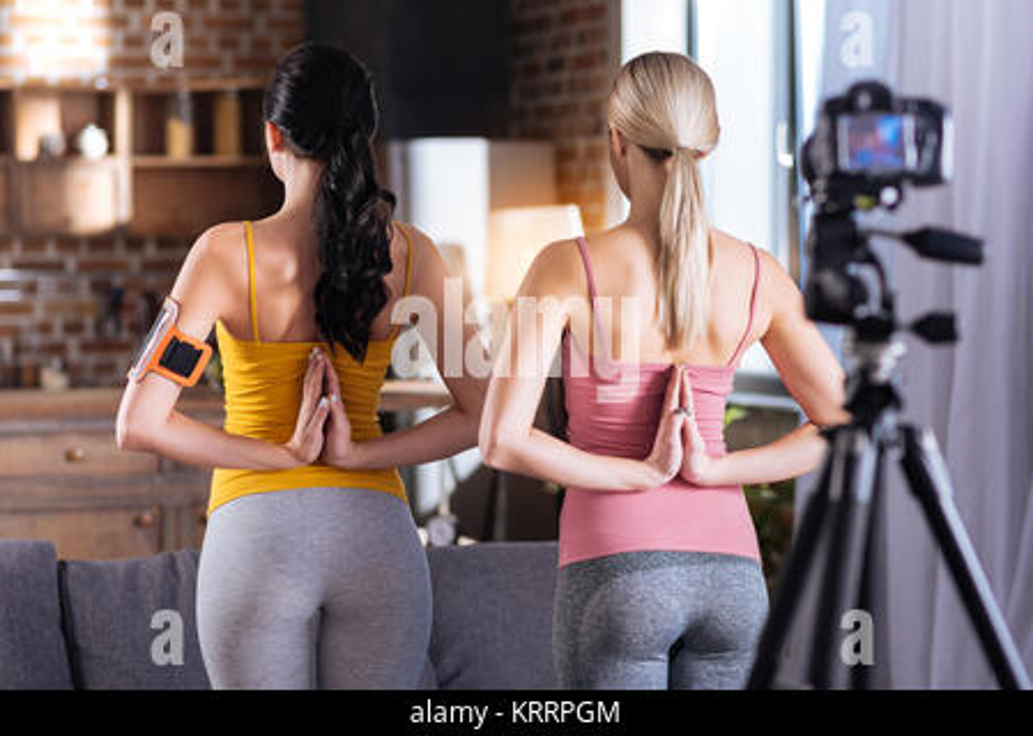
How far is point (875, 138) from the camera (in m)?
3.223
